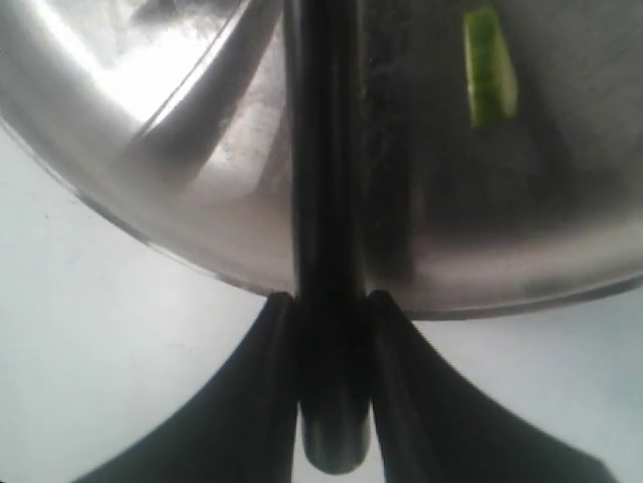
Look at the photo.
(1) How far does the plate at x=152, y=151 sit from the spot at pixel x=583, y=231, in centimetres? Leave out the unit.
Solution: 12.2
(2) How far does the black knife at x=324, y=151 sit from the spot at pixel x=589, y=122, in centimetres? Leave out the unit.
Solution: 6.6
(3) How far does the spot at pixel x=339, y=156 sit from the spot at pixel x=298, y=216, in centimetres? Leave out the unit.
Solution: 1.6
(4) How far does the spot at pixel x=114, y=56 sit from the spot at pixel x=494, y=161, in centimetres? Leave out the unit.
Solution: 10.9
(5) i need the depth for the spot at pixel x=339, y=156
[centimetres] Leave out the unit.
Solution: 9.9
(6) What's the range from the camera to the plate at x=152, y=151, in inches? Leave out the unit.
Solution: 5.9
